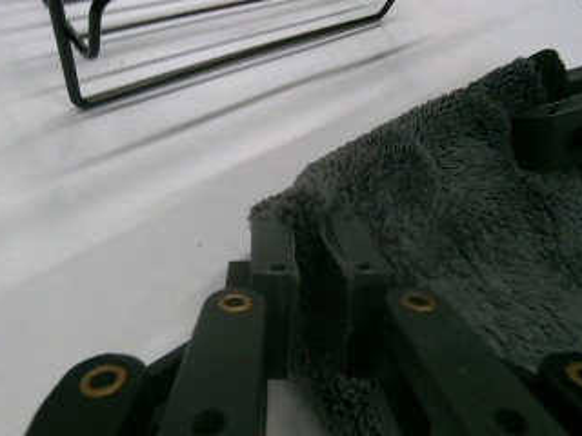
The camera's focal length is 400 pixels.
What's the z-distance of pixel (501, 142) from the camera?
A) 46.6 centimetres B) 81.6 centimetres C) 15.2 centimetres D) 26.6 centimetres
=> C
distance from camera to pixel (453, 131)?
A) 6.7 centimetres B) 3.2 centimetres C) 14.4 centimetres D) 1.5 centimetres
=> C
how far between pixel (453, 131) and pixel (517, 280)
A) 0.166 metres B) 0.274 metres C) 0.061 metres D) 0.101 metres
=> C
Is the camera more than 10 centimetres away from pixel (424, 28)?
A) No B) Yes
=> B
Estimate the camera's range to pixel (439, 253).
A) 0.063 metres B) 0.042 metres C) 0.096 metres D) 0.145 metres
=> D
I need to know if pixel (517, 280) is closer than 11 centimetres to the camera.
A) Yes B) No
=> B
